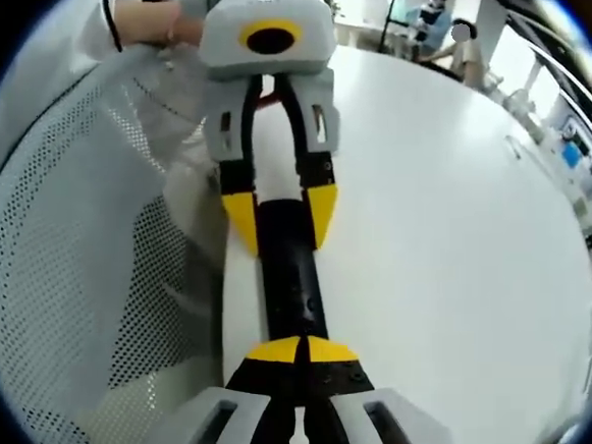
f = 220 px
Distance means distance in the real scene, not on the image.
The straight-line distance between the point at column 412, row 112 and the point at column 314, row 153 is 28.6 cm.
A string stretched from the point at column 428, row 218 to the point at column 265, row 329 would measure 17.7 cm.
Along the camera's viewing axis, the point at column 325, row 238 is 16.8 cm out.
